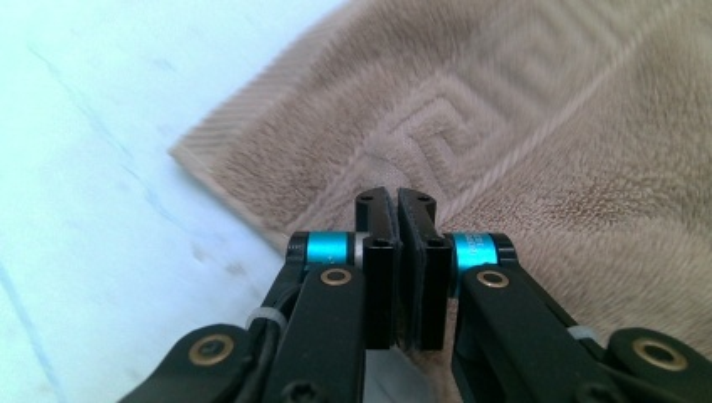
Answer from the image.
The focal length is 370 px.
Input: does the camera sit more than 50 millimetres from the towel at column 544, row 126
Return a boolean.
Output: true
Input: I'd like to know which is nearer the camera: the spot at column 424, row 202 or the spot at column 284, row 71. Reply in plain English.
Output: The closer one is the spot at column 424, row 202.
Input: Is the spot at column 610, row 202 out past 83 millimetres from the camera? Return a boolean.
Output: true
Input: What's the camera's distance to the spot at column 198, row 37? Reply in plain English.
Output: Approximately 161 millimetres.
